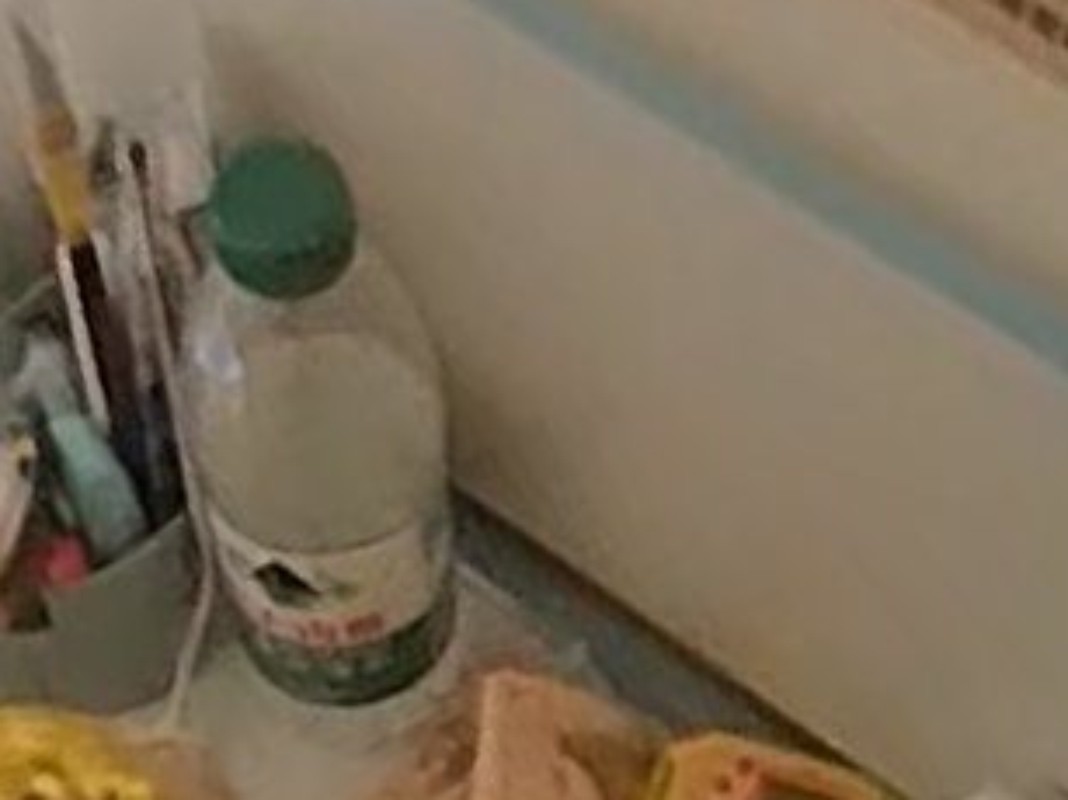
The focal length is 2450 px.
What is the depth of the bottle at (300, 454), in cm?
60.7
